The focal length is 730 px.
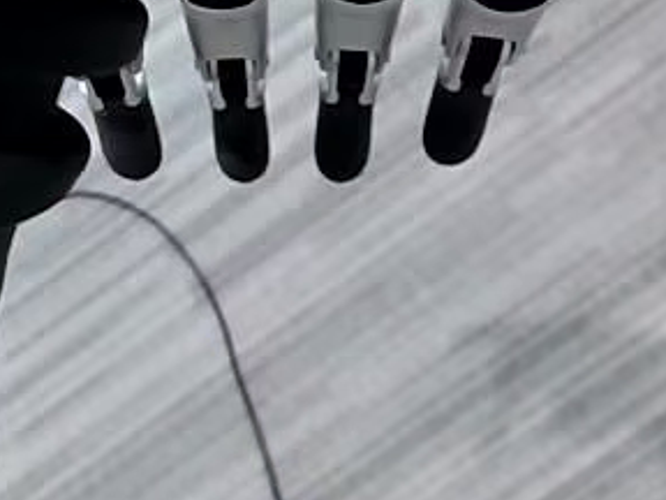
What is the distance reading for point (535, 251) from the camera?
0.65m

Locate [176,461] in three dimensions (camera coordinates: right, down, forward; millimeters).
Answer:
(-147, 200, 675)

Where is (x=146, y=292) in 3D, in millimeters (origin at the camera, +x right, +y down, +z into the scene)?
(-194, 45, 750)

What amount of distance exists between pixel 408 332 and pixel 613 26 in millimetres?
346

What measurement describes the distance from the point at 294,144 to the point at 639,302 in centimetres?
36.2

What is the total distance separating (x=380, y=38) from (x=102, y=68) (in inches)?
4.09

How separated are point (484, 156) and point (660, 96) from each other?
6.22 inches

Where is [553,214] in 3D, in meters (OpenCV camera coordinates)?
(0.195, -0.031, 0.658)

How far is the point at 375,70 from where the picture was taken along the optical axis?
6.80 inches

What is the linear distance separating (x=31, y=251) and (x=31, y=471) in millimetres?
243

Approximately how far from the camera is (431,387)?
0.63 m

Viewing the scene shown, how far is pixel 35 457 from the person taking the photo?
0.72 m

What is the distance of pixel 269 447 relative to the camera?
0.66 metres

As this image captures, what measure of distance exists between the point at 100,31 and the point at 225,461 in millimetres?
641

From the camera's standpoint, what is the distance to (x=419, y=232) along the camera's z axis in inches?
27.09

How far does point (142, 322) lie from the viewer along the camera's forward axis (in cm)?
73.9

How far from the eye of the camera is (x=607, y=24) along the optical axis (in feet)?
2.32

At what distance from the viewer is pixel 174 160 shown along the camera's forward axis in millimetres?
798
